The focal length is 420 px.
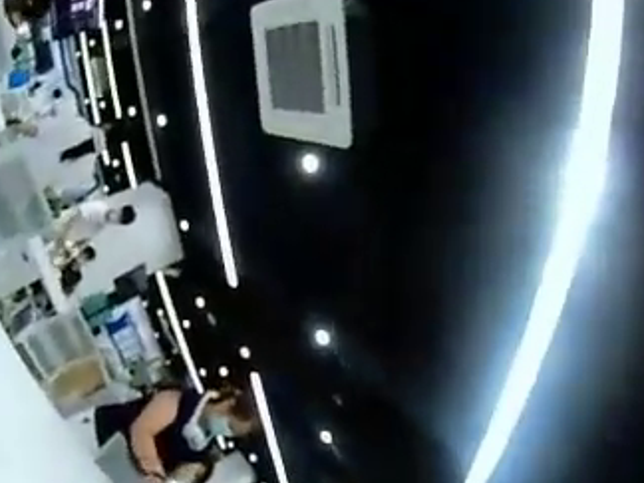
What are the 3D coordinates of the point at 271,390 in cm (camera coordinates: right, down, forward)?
(-66.4, 188.6, 512.5)

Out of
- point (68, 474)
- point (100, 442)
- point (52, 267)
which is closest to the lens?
point (68, 474)

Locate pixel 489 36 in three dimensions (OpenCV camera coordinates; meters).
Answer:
(0.731, -0.972, 1.659)

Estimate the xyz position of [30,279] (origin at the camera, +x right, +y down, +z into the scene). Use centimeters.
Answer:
(-201.0, 14.9, 241.0)

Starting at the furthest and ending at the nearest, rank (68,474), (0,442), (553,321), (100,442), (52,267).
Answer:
(52,267), (553,321), (100,442), (68,474), (0,442)

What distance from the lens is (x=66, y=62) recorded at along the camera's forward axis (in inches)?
198.53

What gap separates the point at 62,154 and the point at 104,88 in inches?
176.85

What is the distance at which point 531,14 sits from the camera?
1.468m

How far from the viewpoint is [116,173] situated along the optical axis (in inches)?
237.96

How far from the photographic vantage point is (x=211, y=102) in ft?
12.134

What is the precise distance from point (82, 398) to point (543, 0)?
425.8cm

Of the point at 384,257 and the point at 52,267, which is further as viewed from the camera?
the point at 52,267

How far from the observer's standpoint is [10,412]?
2.278ft

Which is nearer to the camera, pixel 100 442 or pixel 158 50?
pixel 100 442

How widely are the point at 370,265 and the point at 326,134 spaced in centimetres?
97.6

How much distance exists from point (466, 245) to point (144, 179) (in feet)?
17.111

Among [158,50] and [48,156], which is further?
[158,50]

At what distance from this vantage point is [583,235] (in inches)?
55.61

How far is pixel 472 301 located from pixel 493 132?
99.8 cm

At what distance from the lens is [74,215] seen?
11.867 ft

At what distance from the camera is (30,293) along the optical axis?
263.8 cm

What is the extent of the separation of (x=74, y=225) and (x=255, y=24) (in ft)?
8.365

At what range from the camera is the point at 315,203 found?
3122mm
